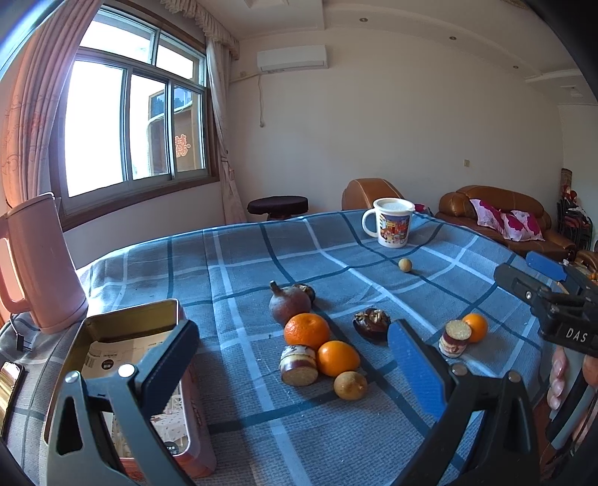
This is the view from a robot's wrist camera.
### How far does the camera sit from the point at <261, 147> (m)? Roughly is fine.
2.4 m

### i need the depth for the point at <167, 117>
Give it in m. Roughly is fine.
1.4 m

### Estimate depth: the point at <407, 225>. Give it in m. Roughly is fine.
0.5 m

